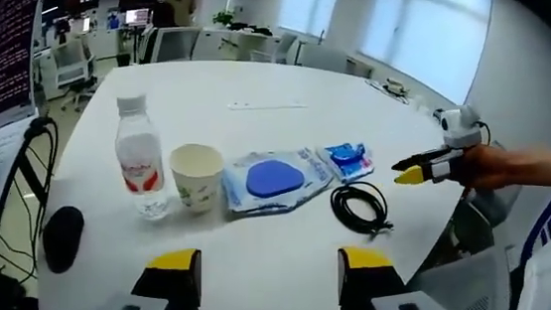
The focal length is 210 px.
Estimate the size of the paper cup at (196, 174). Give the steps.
Real span ≈ 9.3 cm
Endpoints: (196, 144), (196, 212)
Apparent span = 212 - 144 = 68 px
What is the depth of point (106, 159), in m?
0.313
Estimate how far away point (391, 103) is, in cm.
111.8
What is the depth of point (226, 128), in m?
0.480
